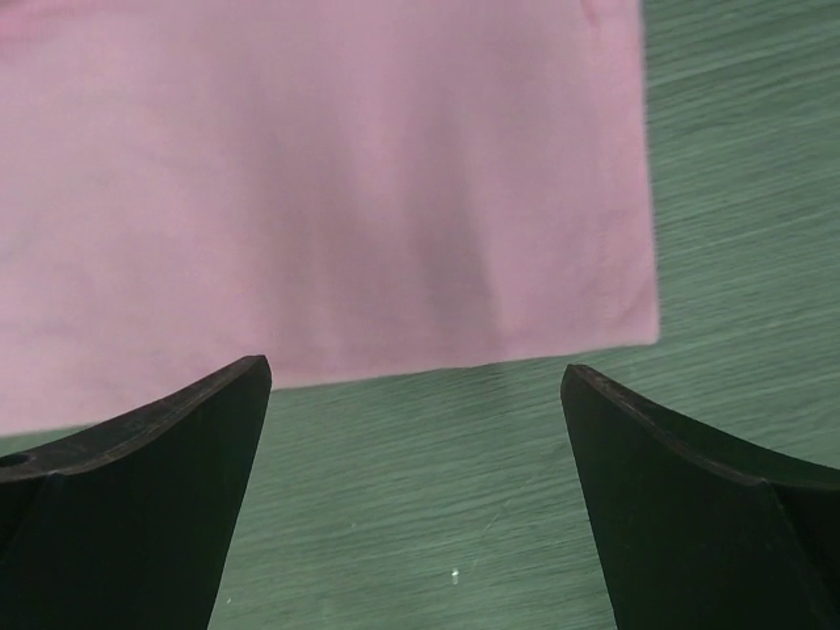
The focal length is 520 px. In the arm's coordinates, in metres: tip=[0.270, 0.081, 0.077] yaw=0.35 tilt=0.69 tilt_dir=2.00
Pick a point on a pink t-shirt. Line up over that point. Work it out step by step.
Pink t-shirt: pixel (343, 189)
Going straight down, the gripper lands at: (424, 328)
Gap right in the picture ≈ -0.033 m
Gap up in the picture ≈ 0.057 m
Picture right, in the arm's axes = (cos(yaw), sin(yaw)) = (cos(0.35), sin(0.35)) = (0.939, 0.343)
Picture up, in the arm's axes = (-sin(yaw), cos(yaw)) = (-0.343, 0.939)
Move = gap right × picture right + gap up × picture up = -0.033 × (0.939, 0.343) + 0.057 × (-0.343, 0.939) = (-0.051, 0.042) m
Goal = tip + move = (0.270, 0.081) + (-0.051, 0.042) = (0.219, 0.123) m
Distance to move = √((-0.051)² + 0.042²) = 0.066 m
Lined up before moving (within 0.02 m)? 0.066 ≥ 0.02, so no
